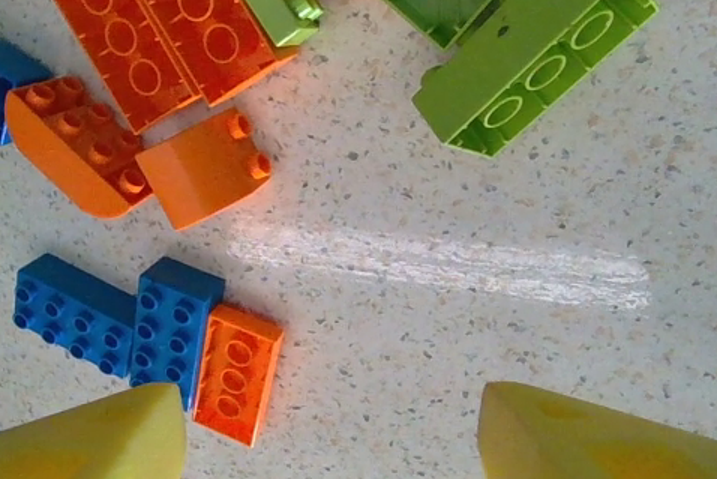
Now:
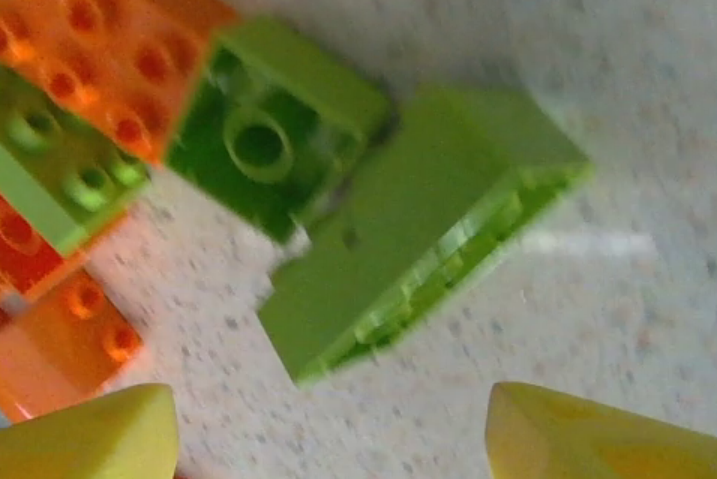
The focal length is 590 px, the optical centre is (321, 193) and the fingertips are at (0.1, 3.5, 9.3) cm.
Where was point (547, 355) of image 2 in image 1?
[600, 176]
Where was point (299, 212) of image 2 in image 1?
[460, 24]
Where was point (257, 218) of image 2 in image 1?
[427, 28]
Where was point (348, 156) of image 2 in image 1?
out of view
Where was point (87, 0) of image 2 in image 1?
out of view
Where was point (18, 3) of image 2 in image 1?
out of view
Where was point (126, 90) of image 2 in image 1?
out of view
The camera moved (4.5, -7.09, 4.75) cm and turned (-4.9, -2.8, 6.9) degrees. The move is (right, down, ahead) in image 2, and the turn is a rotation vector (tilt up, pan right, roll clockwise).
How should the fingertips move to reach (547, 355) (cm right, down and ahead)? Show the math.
In image 1: (600, 176)
Lens distortion: small
With the camera's turn undone = (600, 176) rotated by (4.9, 2.8, -6.9) degrees = (631, 88)
Disparity in y = 88 - 355 = -267 px
Pixels from centre = 88 - 193 = -105 px
Depth = (focal length * move down - pixels from centre * move ahead) / disparity = (590 * (-7.09) - (-105) * 4.75) / (-267) = (-4183.1 - (-498.75)) / (-267) = -3684.35 / (-267) = 13.8 cm
Right of the camera = (x - centre x) * depth / focal length = (547 - 321) * 13.8 / 590 = 5.3 cm
Down from the camera = (y - centre y) * depth / focal length = (355 - 193) * 13.8 / 590 = 3.8 cm
From the fingertips = (right, down, depth) - fingertips = (5.3, 3.8, 13.8) - (0.1, 3.5, 9.3) = (5.2, 0.3, 4.5) cm
Would the fingertips close on that exact spot? no
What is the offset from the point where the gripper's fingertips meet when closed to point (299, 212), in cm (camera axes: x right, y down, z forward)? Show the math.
In image 1: (460, 24)
Lens distortion: small
With the camera's turn undone = (460, 24) rotated by (4.9, 2.8, -6.9) degrees = (470, -53)
Disparity in y = -53 - 212 = -265 px
Pixels from centre = -53 - 193 = -246 px
Depth = (focal length * move down - pixels from centre * move ahead) / disparity = (590 * (-7.09) - (-246) * 4.75) / (-265) = (-4183.1 - (-1168.5)) / (-265) = -3014.6 / (-265) = 11.4 cm
Right of the camera = (x - centre x) * depth / focal length = (299 - 321) * 11.4 / 590 = -0.4 cm
Down from the camera = (y - centre y) * depth / focal length = (212 - 193) * 11.4 / 590 = 0.4 cm
From the fingertips = (right, down, depth) - fingertips = (-0.4, 0.4, 11.4) - (0.1, 3.5, 9.3) = (-0.5, -3.1, 2.1) cm
Would the fingertips close on that exact spot? no
